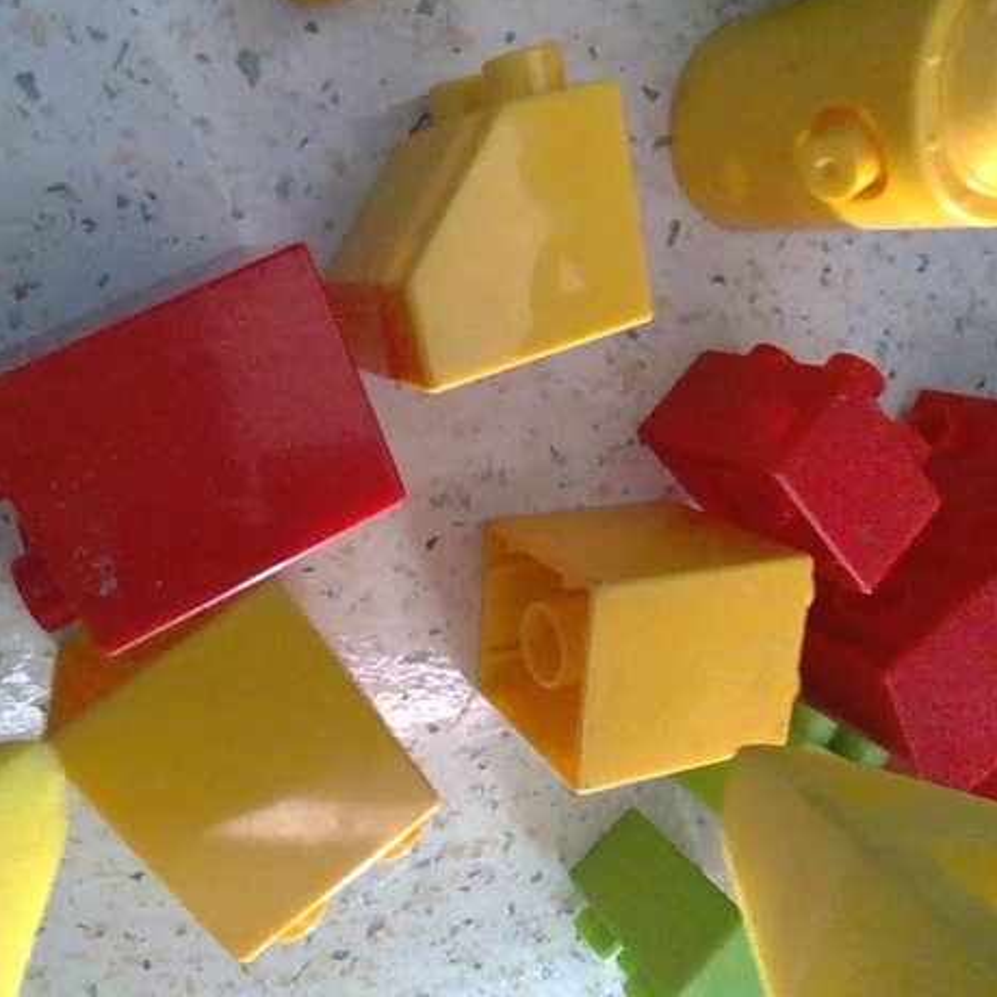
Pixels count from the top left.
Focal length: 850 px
width across the yellow brick at (241, 766): 1.2 inches
straight-line distance the yellow brick at (241, 766) to the red brick at (172, 445): 1.5 inches
sensor-to-yellow brick at (241, 766) distance: 3.8 inches
